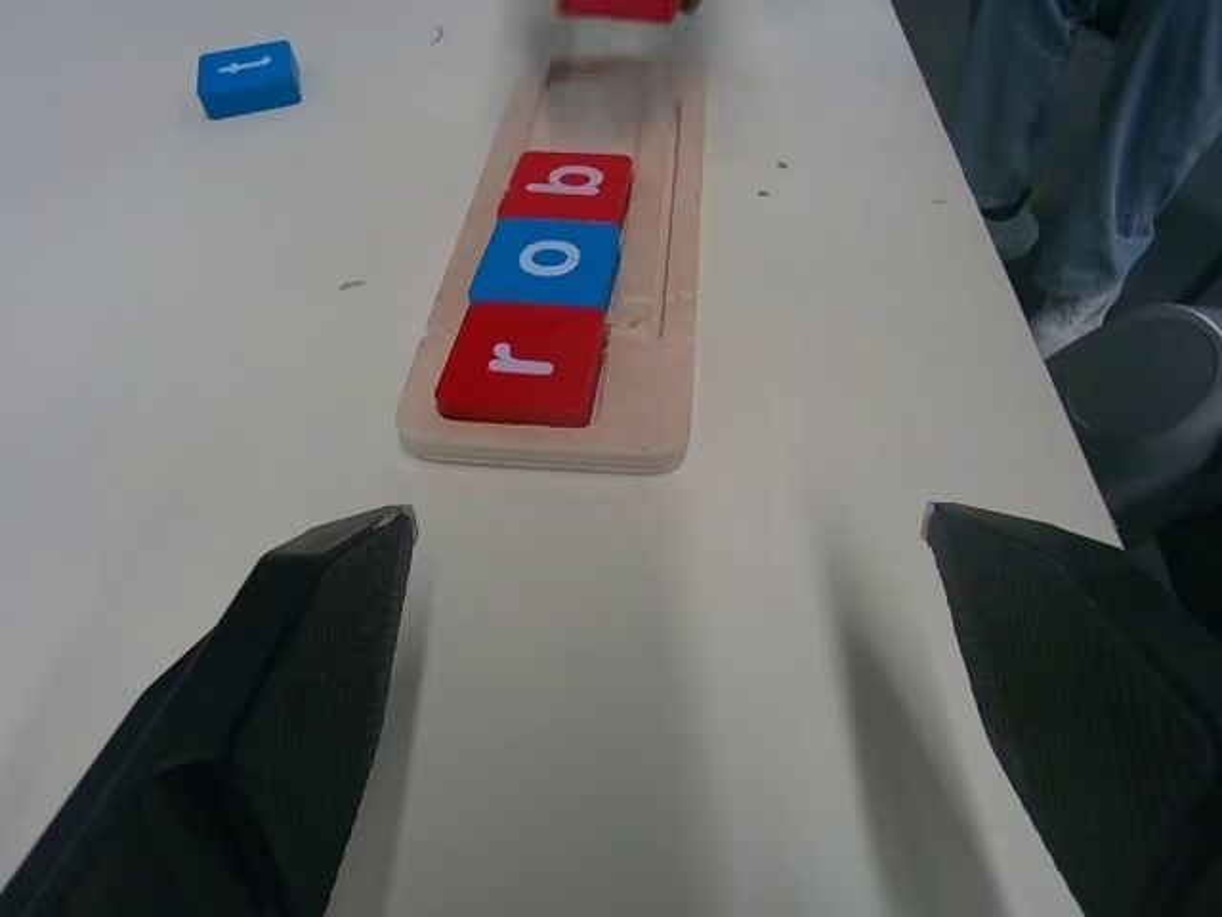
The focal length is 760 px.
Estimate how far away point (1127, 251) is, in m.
1.011
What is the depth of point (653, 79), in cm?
24.8
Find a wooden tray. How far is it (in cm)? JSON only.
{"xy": [638, 109], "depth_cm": 23.6}
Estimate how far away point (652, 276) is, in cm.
18.3
